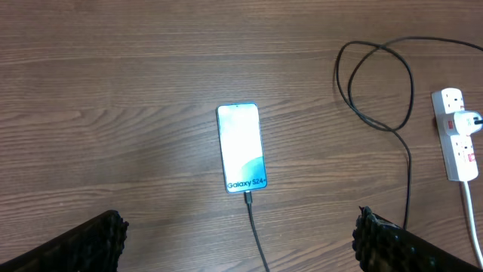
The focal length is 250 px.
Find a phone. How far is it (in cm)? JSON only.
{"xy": [238, 120], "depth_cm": 44.7}
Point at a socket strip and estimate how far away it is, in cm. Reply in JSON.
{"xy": [456, 144], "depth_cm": 53.4}
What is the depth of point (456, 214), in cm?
54.4
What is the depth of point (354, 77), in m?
0.52
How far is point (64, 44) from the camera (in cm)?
40.3
